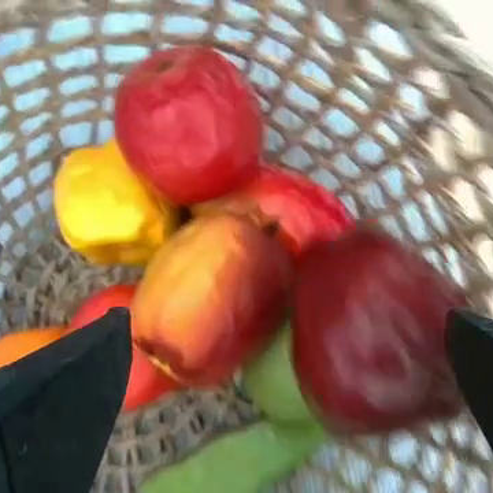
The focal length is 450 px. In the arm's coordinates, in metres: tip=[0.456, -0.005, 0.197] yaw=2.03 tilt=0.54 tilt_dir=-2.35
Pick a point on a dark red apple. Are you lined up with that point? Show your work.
Dark red apple: pixel (369, 329)
Going straight down, the gripper lands at: (310, 323)
Gap right in the image ≈ 0.017 m
Gap up in the image ≈ -0.001 m
Image right, in the arm's axes = (cos(yaw), sin(yaw)) = (cos(2.03), sin(2.03)) = (-0.443, 0.896)
Image up, in the arm's axes = (-sin(yaw), cos(yaw)) = (-0.896, -0.443)
Move = gap right × image right + gap up × image up = 0.017 × (-0.443, 0.896) + (-0.001) × (-0.896, -0.443) = (-0.007, 0.016) m
New position = tip + move = (0.456, -0.005) + (-0.007, 0.016) = (0.449, 0.011) m
Length of the move = √((-0.007)² + 0.016²) = 0.017 m
Lined up (within 0.02 m)? 0.017 < 0.02, so yes
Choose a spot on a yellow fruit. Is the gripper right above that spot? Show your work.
Yellow fruit: pixel (100, 206)
Going straight down, the gripper lands at: (310, 323)
Gap right in the image ≈ -0.123 m
Gap up in the image ≈ 0.064 m
Image right, in the arm's axes = (cos(yaw), sin(yaw)) = (cos(2.03), sin(2.03)) = (-0.443, 0.896)
Image up, in the arm's axes = (-sin(yaw), cos(yaw)) = (-0.896, -0.443)
Move = gap right × image right + gap up × image up = -0.123 × (-0.443, 0.896) + 0.064 × (-0.896, -0.443) = (-0.003, -0.139) m
New position = tip + move = (0.456, -0.005) + (-0.003, -0.139) = (0.453, -0.144) m
Length of the move = √((-0.003)² + (-0.139)²) = 0.139 m
Lined up (within 0.02 m)? 0.139 ≥ 0.02, so no
